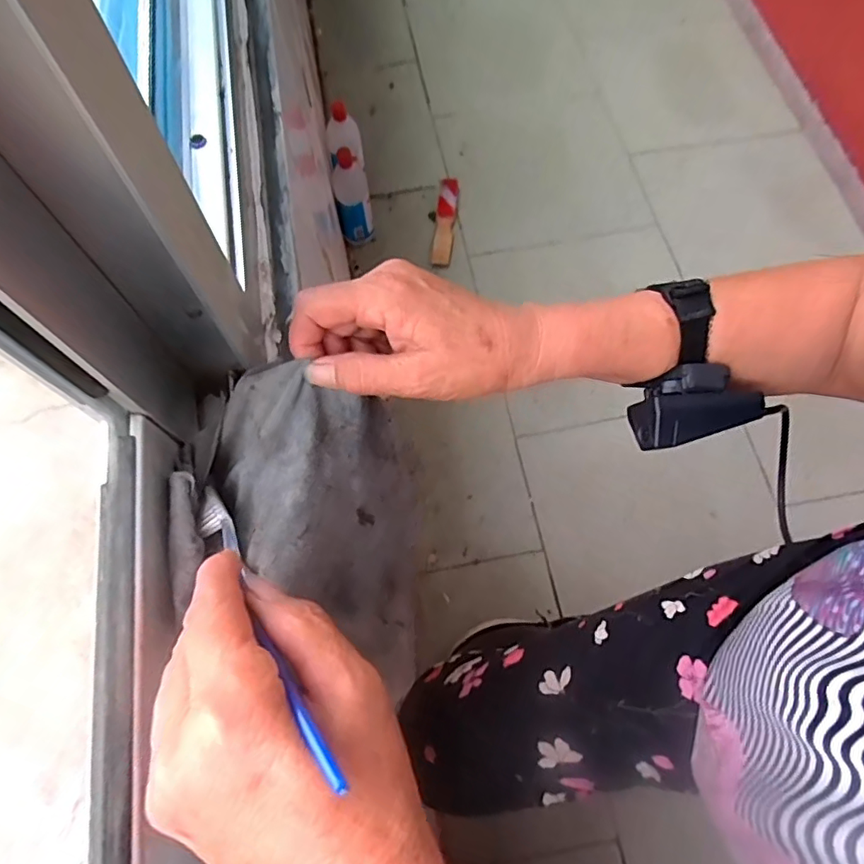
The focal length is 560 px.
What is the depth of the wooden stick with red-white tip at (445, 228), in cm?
112.3
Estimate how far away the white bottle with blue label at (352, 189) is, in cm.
102.6
